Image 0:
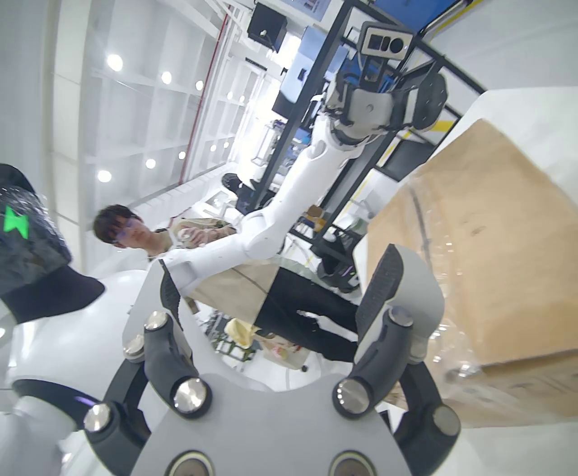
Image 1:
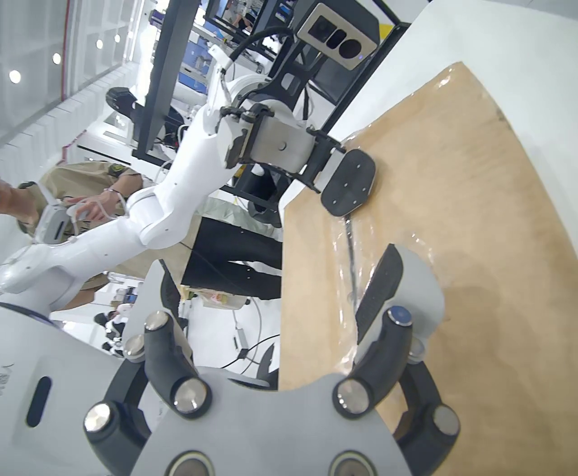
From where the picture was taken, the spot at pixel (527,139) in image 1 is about 22.7 centimetres away.
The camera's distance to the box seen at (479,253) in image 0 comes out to 20.1 centimetres.
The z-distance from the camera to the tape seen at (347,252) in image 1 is 20.3 centimetres.
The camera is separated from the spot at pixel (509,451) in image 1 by 8.5 centimetres.
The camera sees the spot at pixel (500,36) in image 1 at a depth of 26.6 centimetres.
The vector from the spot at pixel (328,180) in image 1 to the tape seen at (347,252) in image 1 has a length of 7.4 centimetres.
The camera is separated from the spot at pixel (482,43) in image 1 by 28.7 centimetres.
